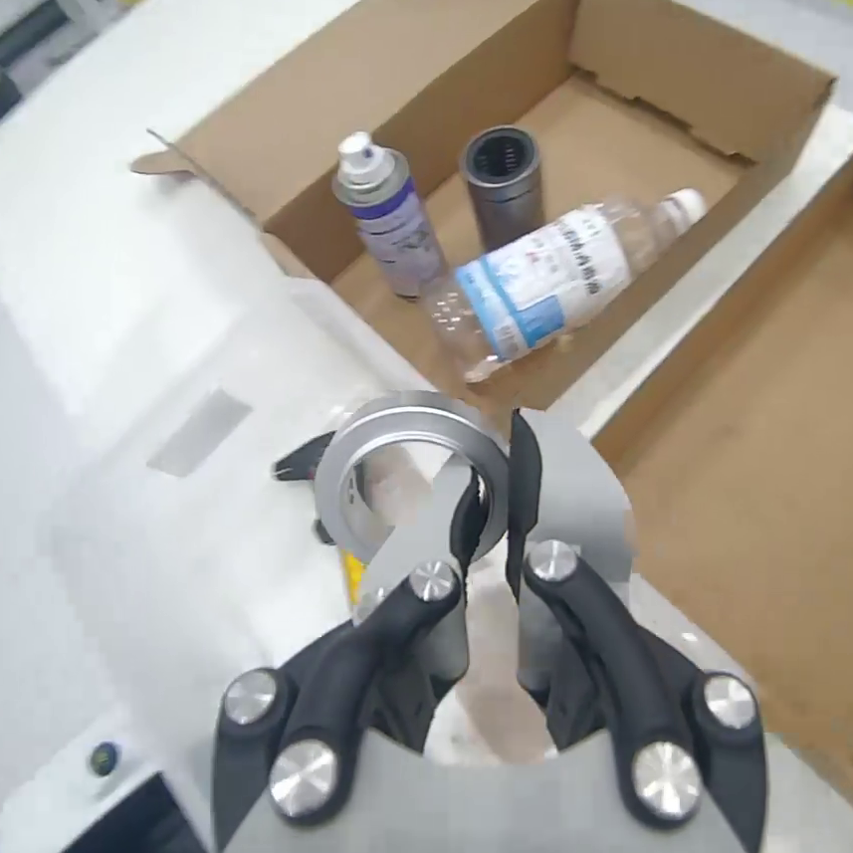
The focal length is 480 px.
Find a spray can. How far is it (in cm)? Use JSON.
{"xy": [374, 187], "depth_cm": 26.2}
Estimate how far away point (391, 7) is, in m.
0.452
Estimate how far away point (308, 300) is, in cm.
25.8
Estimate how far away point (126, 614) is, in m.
0.235
